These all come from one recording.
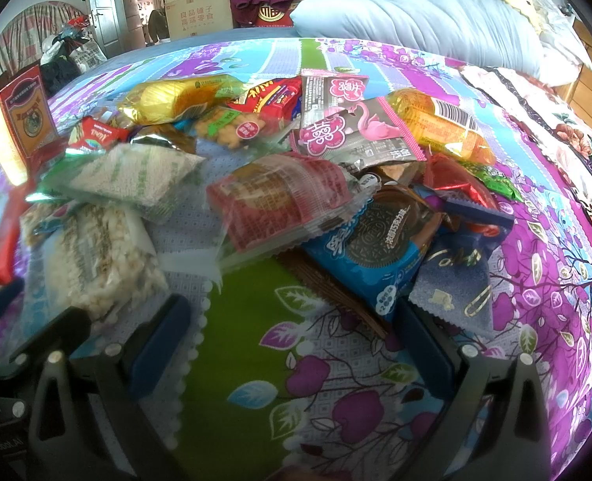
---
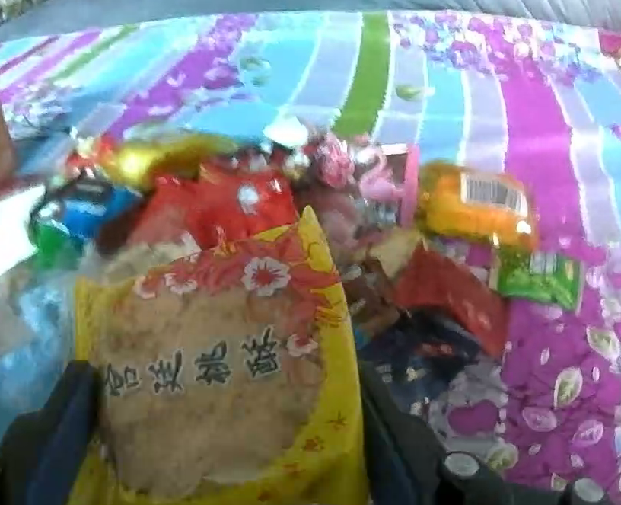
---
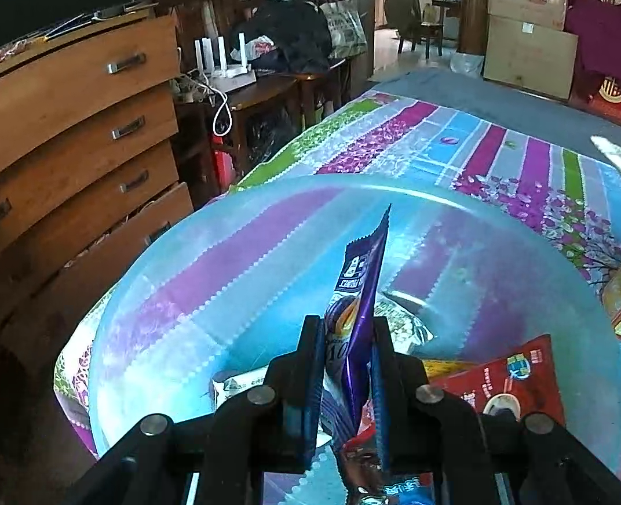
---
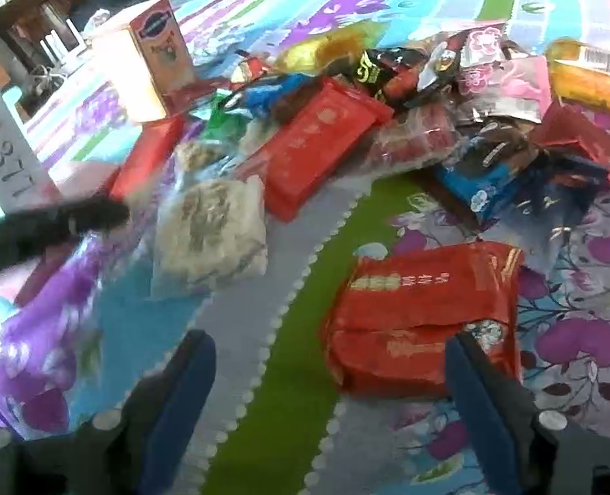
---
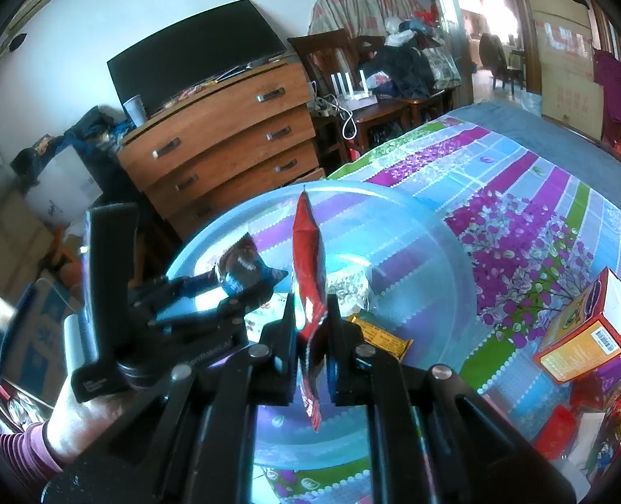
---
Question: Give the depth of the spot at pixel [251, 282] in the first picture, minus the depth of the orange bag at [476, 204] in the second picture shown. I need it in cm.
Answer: -19.4

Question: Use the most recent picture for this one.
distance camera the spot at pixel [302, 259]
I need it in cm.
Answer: 10.3

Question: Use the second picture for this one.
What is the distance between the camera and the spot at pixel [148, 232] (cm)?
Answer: 28.1

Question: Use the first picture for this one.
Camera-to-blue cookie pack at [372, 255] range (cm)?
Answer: 9.7

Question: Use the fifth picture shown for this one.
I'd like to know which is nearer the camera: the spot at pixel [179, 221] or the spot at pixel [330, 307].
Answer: spot at pixel [330, 307]

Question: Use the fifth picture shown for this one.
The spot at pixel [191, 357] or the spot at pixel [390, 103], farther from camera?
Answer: spot at pixel [390, 103]

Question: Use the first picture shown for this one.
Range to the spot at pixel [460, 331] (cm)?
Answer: 8.7

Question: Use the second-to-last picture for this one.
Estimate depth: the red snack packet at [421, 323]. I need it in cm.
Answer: 15.9

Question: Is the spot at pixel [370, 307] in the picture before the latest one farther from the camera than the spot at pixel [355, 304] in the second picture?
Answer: Nope.

